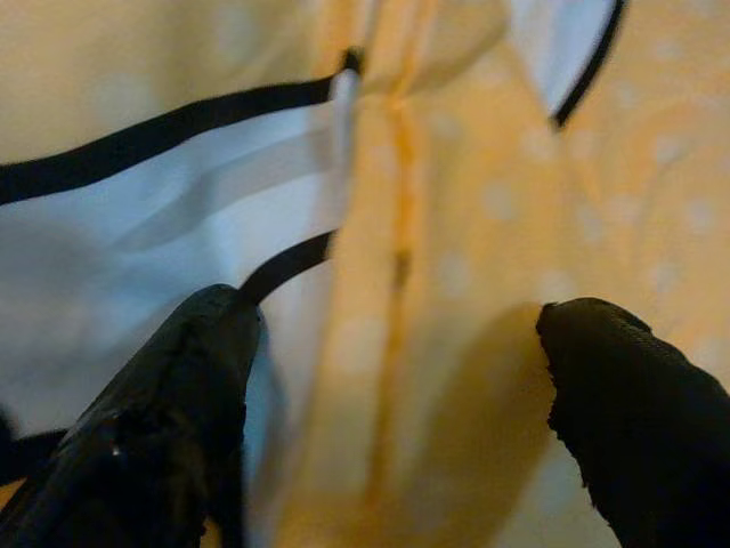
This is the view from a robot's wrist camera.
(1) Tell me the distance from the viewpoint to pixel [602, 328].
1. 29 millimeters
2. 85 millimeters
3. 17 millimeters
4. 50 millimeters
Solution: 2.
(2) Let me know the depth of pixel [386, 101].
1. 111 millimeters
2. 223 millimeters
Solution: 1.
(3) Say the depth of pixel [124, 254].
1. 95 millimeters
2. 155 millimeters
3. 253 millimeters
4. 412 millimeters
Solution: 1.
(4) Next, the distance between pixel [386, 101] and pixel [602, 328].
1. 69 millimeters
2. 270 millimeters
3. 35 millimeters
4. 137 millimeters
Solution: 1.
